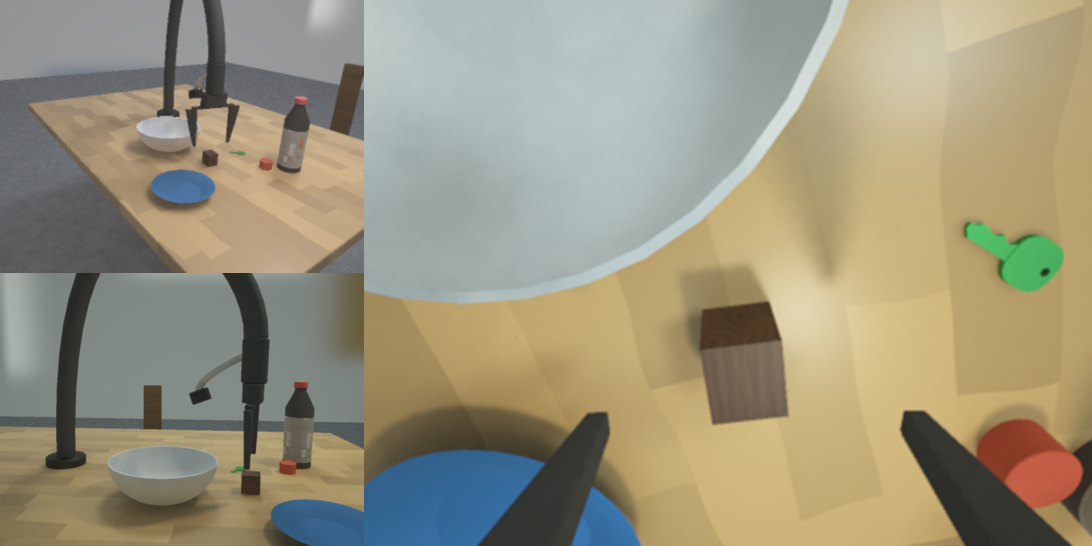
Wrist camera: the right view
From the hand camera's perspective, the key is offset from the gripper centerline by 3.6cm up.
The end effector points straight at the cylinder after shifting 12.8cm to the right and 5.4cm down.
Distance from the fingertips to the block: 2.4cm.
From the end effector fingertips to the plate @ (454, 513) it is 19.0cm.
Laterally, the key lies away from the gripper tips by 11.2cm to the right.
